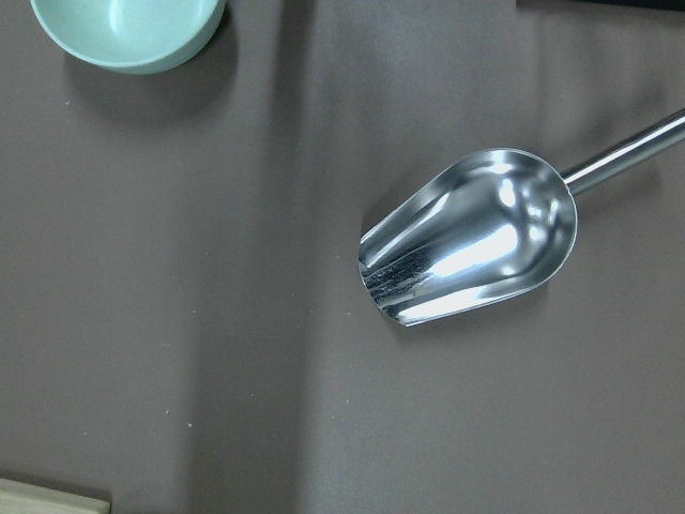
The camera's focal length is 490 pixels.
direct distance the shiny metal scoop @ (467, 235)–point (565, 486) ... 19 cm.
